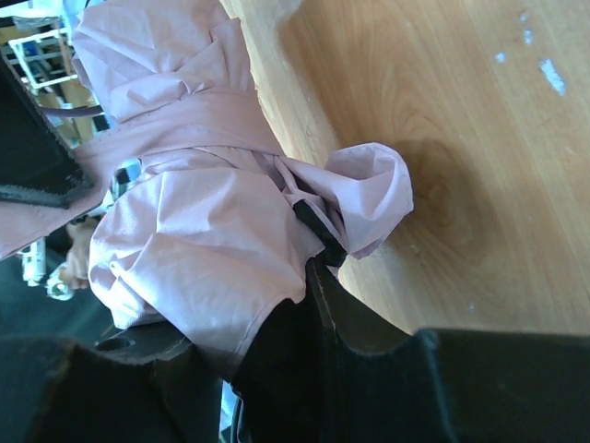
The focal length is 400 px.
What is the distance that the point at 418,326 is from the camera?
0.551ft

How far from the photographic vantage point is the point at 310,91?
17.2cm

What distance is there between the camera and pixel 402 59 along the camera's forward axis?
0.413 feet

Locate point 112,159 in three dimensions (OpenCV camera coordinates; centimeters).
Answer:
(-5.9, -2.0, 12.4)

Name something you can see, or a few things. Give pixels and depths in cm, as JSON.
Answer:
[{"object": "bunched canopy", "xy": [192, 231], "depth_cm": 9.9}]

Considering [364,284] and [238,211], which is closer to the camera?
[238,211]

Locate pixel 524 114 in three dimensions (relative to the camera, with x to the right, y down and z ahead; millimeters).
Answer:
(57, -27, 102)

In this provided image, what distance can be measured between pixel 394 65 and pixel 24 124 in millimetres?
124

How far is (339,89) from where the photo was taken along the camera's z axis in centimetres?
15.6

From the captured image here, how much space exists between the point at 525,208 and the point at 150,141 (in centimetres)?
11.1

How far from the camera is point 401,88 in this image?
0.428 feet

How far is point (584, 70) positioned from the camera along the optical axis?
0.291 ft

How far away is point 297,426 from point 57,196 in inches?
3.73

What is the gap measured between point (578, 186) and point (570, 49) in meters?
0.031

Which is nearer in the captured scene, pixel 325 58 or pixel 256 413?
pixel 256 413

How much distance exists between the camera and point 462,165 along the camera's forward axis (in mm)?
122

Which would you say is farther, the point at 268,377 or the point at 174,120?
the point at 174,120

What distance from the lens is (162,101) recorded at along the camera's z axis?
12.7cm
